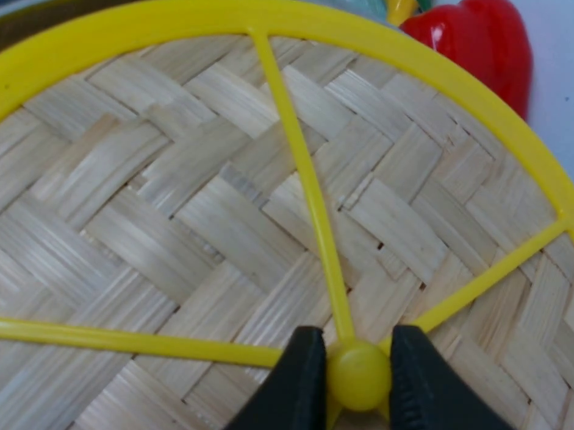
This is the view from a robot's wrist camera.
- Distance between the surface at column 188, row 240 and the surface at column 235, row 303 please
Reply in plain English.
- roughly 1.7 cm
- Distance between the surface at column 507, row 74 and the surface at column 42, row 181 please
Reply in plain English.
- roughly 22.8 cm
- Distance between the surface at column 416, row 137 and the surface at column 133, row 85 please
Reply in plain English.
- roughly 7.0 cm
